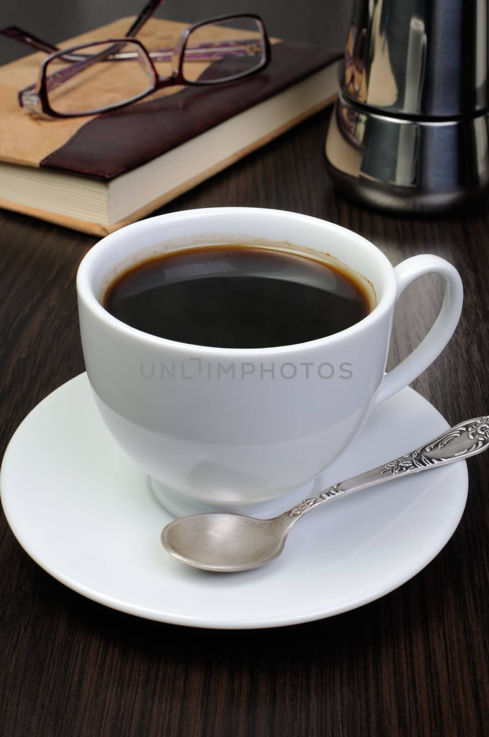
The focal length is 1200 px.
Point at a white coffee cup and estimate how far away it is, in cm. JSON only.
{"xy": [245, 390], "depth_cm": 32.0}
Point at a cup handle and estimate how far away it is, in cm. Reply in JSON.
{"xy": [437, 327], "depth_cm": 38.3}
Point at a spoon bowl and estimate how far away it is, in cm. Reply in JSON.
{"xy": [225, 541], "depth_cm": 34.2}
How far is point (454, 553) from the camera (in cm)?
36.3
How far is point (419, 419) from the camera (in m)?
0.39
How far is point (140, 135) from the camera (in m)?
0.56
